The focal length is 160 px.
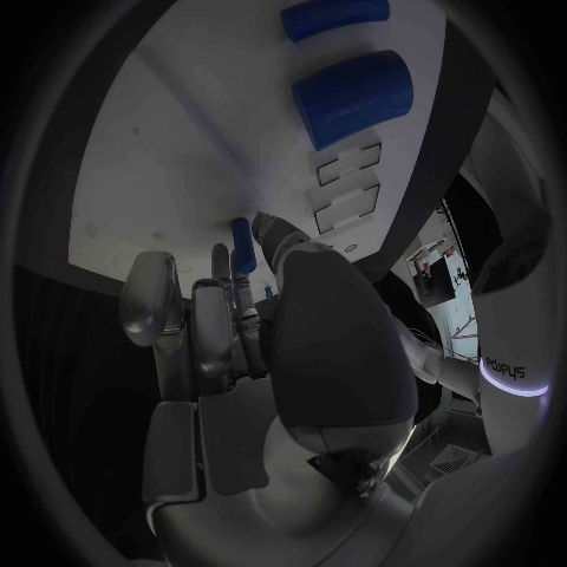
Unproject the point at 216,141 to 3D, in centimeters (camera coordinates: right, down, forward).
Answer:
(-3.8, -7.0, 7.8)

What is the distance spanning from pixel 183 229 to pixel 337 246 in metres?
0.209

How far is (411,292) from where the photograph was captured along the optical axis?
1.219m

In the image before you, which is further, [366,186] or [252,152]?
[366,186]

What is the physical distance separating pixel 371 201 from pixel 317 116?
0.109 meters

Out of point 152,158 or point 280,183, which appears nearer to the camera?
point 152,158

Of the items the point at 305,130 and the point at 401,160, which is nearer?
the point at 305,130

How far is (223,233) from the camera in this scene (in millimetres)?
151

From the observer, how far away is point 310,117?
58 mm

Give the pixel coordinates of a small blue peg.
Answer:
(242, 241)

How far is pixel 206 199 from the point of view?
0.112m

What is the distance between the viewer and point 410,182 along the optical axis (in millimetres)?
146

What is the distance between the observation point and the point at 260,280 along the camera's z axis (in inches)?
11.27

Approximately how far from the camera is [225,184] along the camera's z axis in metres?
0.107

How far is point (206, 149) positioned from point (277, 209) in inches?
3.19

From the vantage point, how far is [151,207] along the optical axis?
95 millimetres

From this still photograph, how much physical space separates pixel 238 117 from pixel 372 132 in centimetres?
10.1

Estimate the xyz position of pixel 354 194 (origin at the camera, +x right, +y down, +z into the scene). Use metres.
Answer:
(0.070, -0.065, 0.129)
